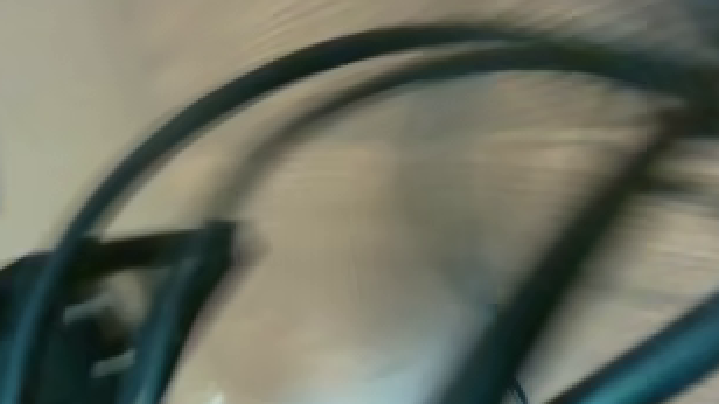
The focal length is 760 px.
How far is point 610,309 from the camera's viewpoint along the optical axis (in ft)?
1.19

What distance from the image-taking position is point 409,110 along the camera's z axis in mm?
471

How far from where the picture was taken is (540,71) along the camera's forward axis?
0.38m

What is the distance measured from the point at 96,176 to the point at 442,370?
0.57 m

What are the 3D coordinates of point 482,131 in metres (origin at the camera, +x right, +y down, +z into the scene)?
(0.066, -0.037, 0.420)

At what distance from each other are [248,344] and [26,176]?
328mm

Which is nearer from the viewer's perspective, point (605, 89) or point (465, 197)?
point (605, 89)

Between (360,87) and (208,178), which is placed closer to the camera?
(360,87)

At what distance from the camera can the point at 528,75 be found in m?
0.38

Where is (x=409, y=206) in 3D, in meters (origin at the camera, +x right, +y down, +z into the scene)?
(0.032, 0.004, 0.490)

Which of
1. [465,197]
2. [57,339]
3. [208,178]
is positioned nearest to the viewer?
[57,339]

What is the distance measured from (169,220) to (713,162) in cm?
74.4

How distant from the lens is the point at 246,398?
32.92 inches

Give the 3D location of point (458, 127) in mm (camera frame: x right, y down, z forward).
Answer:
(56, -41, 435)

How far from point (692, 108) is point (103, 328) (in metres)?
0.24

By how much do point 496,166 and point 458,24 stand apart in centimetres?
7.9

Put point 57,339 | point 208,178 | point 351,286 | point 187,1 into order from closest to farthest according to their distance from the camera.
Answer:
1. point 57,339
2. point 351,286
3. point 187,1
4. point 208,178

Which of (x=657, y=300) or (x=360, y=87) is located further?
(x=360, y=87)

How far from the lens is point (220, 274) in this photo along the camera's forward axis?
27.6 cm

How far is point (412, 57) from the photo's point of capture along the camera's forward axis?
1.504 ft

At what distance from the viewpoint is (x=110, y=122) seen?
0.91 metres

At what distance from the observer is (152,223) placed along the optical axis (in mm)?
991

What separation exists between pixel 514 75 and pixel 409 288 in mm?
176
